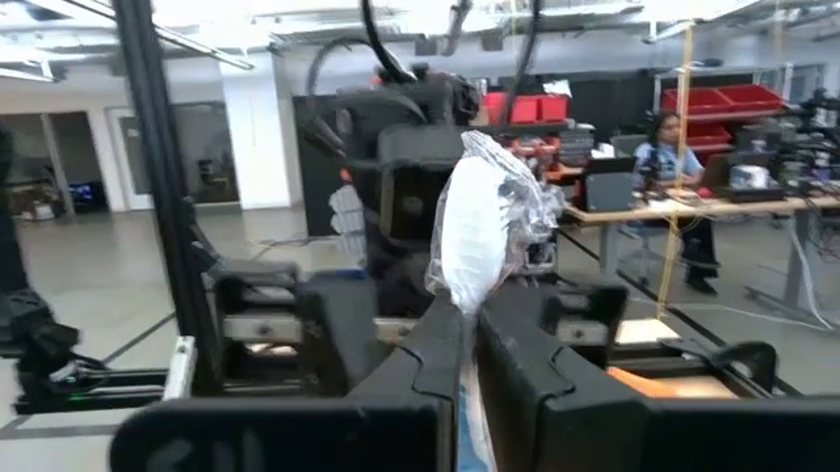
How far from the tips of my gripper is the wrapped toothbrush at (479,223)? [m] 0.023
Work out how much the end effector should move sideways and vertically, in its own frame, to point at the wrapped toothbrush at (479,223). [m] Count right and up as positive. 0.004, 0.021
